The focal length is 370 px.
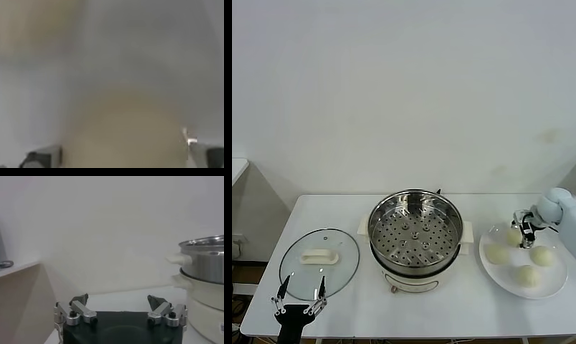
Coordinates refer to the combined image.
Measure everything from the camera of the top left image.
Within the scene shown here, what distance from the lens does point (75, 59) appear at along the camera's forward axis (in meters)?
0.25

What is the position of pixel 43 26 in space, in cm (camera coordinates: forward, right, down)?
(24.5, -4.6, -3.8)

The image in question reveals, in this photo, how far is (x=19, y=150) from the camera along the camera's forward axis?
0.817 feet

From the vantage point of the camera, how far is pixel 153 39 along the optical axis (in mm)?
253

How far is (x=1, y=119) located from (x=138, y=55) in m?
0.10

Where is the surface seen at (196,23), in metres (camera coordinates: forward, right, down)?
(0.250, 0.057, -0.041)

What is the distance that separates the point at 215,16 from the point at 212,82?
0.05m

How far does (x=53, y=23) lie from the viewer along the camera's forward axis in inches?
9.70

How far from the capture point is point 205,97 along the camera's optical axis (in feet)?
0.86

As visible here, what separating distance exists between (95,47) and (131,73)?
1.21 inches

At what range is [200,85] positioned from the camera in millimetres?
259

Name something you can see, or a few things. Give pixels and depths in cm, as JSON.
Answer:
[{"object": "plate", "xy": [198, 23], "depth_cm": 25.0}]

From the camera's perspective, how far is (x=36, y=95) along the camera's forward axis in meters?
0.25

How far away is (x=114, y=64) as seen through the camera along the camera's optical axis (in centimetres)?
25.4
